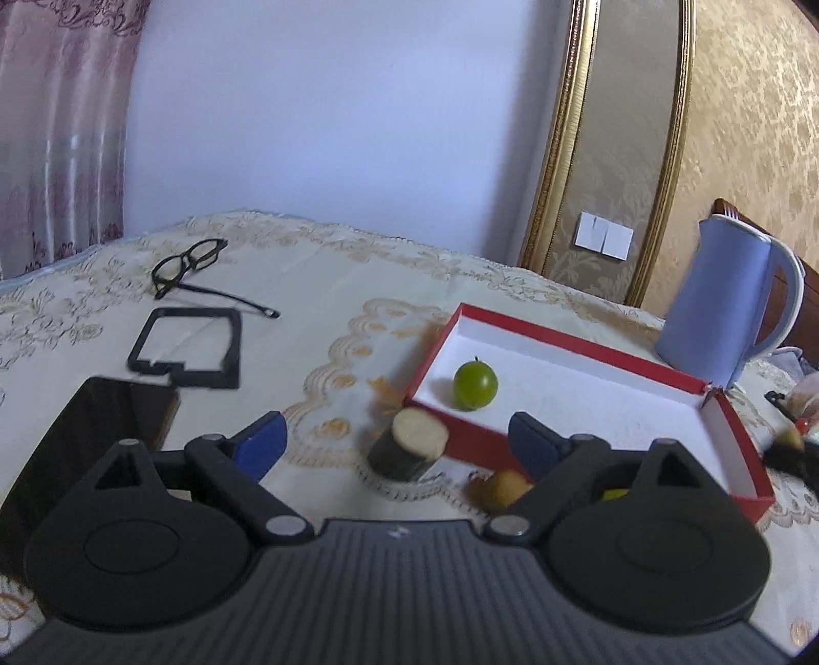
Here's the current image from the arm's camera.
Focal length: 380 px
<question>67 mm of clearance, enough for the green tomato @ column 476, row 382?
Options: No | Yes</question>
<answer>Yes</answer>
